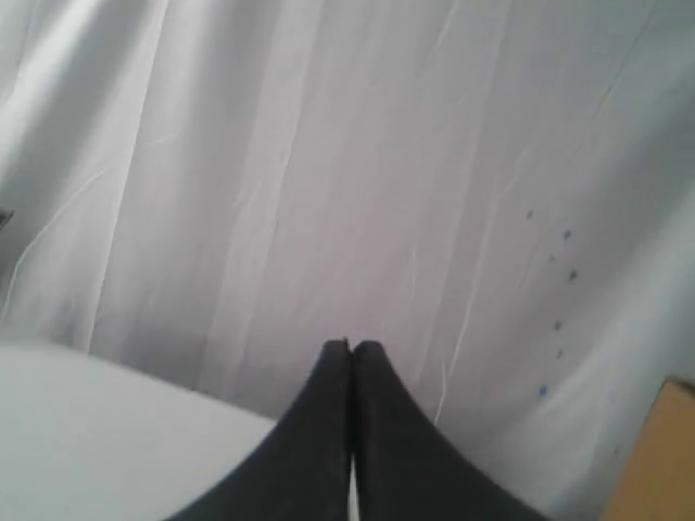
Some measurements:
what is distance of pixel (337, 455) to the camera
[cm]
7.4 cm
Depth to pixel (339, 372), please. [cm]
9.9 cm
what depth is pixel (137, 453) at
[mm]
561 mm
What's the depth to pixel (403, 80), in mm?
776 mm
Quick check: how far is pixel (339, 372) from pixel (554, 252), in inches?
29.0 in
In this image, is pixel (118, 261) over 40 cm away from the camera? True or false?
true
